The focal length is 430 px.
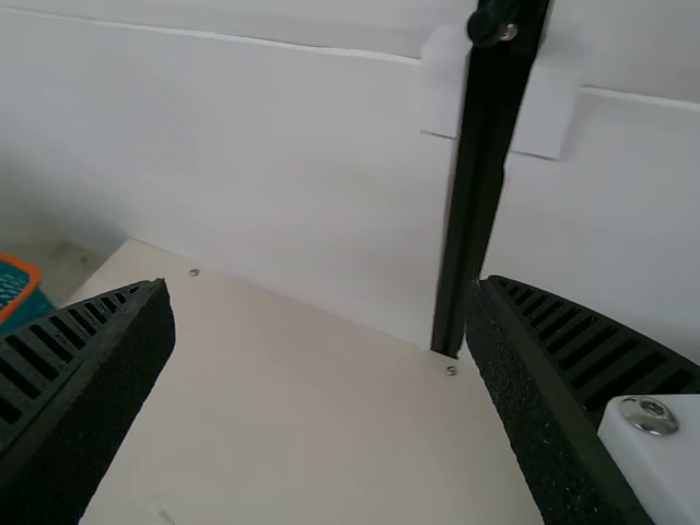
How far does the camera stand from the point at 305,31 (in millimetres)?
311

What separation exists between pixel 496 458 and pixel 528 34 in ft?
1.475

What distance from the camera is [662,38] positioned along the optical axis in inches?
8.87

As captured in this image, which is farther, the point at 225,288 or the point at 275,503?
the point at 225,288

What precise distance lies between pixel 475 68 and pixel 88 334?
0.262 meters

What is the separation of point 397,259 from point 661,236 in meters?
0.238

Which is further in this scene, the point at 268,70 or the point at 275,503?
the point at 275,503

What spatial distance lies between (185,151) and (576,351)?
0.492 m

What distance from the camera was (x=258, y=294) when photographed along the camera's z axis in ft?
2.211

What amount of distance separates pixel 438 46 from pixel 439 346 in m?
0.398

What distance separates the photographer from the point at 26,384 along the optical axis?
7.4 centimetres

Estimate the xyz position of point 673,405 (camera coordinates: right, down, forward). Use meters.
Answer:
(0.047, 0.021, 0.062)

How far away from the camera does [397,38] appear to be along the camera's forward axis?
28.6 centimetres

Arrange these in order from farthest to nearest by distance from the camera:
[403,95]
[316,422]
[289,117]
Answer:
1. [316,422]
2. [289,117]
3. [403,95]

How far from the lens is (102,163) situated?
596 millimetres

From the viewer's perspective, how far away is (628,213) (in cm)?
30.6

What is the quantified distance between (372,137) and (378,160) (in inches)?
0.91

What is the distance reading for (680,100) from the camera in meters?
0.242

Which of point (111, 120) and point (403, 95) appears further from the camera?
point (111, 120)

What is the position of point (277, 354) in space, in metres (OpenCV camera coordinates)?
(-0.104, 0.131, 0.608)

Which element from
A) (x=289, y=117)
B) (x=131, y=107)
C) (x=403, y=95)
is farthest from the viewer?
(x=131, y=107)

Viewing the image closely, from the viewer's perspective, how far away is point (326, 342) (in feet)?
2.013

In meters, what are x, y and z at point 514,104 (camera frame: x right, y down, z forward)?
(0.105, -0.101, 0.275)
